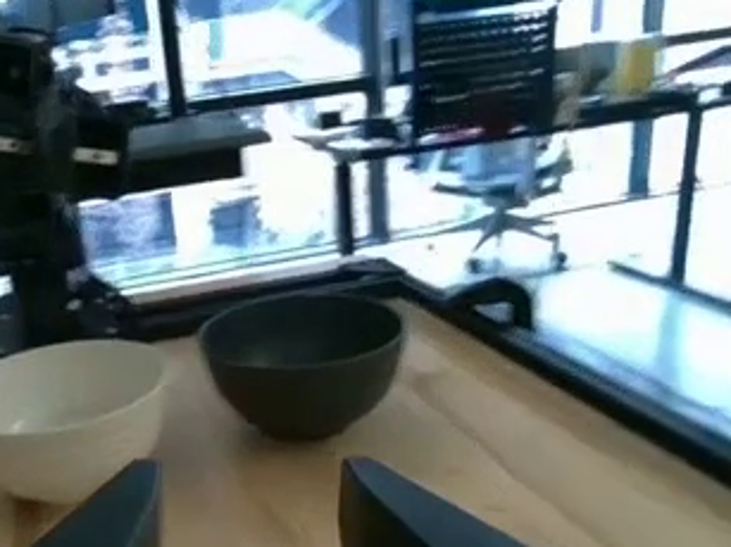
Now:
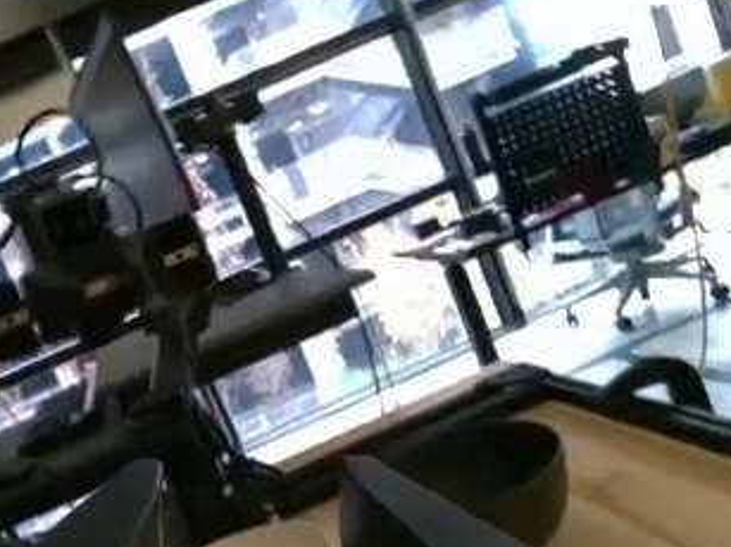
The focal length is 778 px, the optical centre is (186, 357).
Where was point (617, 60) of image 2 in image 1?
[551, 7]
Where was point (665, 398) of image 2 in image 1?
[502, 317]
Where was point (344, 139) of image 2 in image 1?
[274, 10]
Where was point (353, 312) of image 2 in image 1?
[238, 174]
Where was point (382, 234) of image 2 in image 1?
[284, 113]
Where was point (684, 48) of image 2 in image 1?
[604, 26]
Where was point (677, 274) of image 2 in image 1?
[530, 233]
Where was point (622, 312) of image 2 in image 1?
[475, 253]
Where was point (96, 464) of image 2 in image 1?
out of view
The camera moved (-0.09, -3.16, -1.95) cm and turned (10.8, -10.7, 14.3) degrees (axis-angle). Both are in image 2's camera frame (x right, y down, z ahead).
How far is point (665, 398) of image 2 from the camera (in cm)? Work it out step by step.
In image 1: (502, 317)
Lens distortion: small
With the camera's turn undone = (502, 317) rotated by (-10.8, 10.7, -14.3) degrees = (682, 362)
Shift in y = 362 − 398 = -36 px
Pixels from centre = 362 − 357 = 5 px
Depth = (focal length × move down − pixels from centre × move ahead) ÷ shift = (778 × (-3.16) − 5 × (-1.95)) ÷ (-36) = (-2458.48 − (-9.75)) ÷ (-36) = -2448.73 ÷ (-36) = 68.0 cm
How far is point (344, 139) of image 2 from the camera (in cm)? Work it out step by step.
In image 1: (274, 10)
Lens distortion: small
With the camera's turn undone = (274, 10) rotated by (-10.8, 10.7, -14.3) degrees = (345, 138)
Shift in x = 345 − 344 = 1 px, too small to triangulate
Estimated depth ≈ 363.2 cm
